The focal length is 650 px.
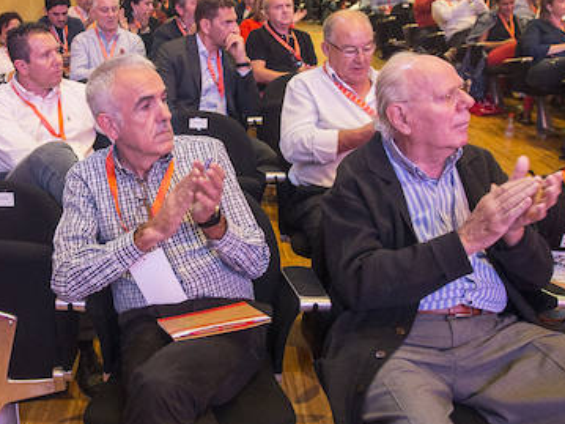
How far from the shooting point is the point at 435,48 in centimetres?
795

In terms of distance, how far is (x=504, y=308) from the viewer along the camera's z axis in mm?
1989

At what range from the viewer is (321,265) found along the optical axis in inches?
83.9

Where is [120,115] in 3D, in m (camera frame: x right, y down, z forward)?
(-0.47, -0.28, 1.82)

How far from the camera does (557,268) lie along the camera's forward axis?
2668mm

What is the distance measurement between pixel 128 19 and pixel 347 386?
8.50m

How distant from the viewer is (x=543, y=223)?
8.38 ft

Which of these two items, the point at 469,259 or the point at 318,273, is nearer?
the point at 469,259

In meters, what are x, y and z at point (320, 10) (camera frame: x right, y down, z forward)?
(0.88, -5.23, 16.99)

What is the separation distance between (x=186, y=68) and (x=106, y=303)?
8.03 feet

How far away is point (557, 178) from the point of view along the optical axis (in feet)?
5.88

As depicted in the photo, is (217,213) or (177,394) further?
(217,213)

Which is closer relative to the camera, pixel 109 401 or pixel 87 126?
pixel 109 401

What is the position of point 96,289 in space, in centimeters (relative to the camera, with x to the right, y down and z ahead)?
(-51, 21, 171)

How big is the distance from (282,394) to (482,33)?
6374 mm

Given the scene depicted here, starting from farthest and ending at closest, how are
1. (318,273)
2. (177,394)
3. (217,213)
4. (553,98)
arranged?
(553,98) > (318,273) > (217,213) > (177,394)

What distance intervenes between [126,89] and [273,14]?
3123 millimetres

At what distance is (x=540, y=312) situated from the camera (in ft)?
6.58

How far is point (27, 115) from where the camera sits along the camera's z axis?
2.89 m

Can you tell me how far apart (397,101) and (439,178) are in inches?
10.1

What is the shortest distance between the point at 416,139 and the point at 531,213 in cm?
34

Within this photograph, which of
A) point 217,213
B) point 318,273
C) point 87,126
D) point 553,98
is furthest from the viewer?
point 553,98

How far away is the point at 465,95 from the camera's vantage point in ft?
6.18
